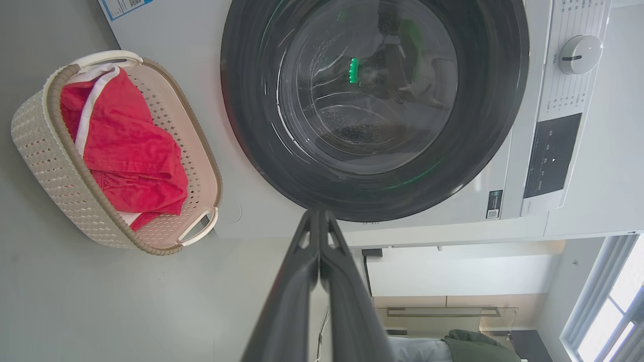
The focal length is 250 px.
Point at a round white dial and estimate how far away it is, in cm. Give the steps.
Pixel: (580, 54)
Opposite edges: (580, 35), (580, 74)
Span in the image = 74 - 35 = 39 px
Actual span ≈ 4.9 cm
Depth = focal length · actual span / span in the image = 250 · 4.9 / 39 = 31.4 cm
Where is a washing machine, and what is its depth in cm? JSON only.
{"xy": [390, 109], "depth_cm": 44.2}
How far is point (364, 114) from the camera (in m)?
0.46
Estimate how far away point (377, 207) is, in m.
0.46
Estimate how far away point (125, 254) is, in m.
0.42
